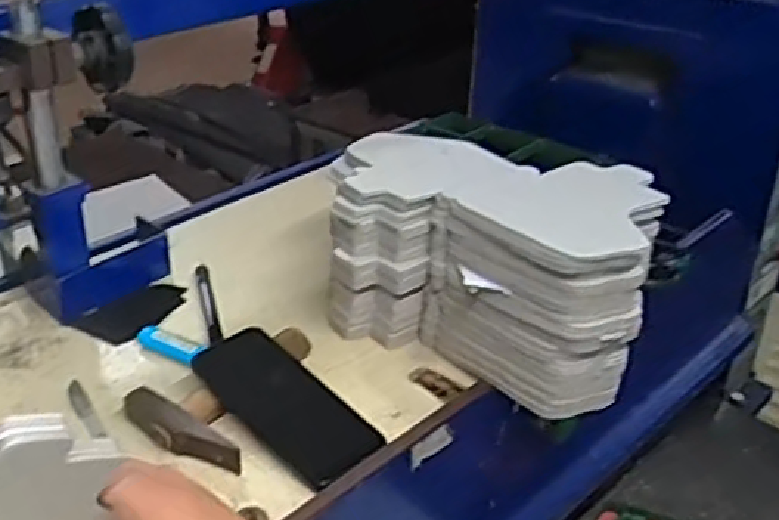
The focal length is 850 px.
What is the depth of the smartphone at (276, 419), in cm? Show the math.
Edges: (215, 342), (353, 468)
True span across the view ≈ 14.9 cm
Span in the image = sqrt((353 - 215)^2 + (468 - 342)^2) = 187 px
Depth = focal length * true span / span in the image = 850 * 14.9 / 187 = 67.7 cm
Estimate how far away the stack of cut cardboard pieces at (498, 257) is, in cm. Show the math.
Edges: (330, 270), (649, 270)
True span across the view ≈ 28.7 cm
Span in the image = 649 - 330 = 319 px
Depth = focal length * true span / span in the image = 850 * 28.7 / 319 = 76.5 cm
